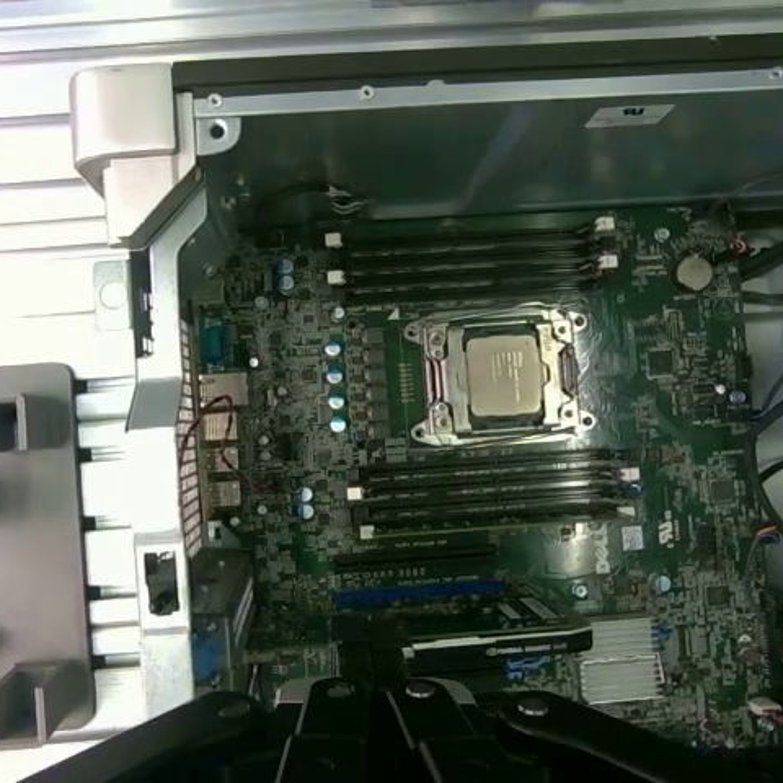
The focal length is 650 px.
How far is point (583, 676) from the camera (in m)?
0.35
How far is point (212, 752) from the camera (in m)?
0.10
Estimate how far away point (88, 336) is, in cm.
37.5
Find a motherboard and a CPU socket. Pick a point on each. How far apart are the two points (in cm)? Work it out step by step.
Motherboard: at (472, 431), depth: about 35.4 cm
CPU socket: at (501, 371), depth: about 35.3 cm
Difference in the image plane: about 3.7 cm
Depth difference = 35.4 - 35.3 = 0.1 cm
Straight-line distance = sqrt(difference in the image plane^2 + depth difference^2) = sqrt(3.7^2 + 0.1^2) = 3.7 cm
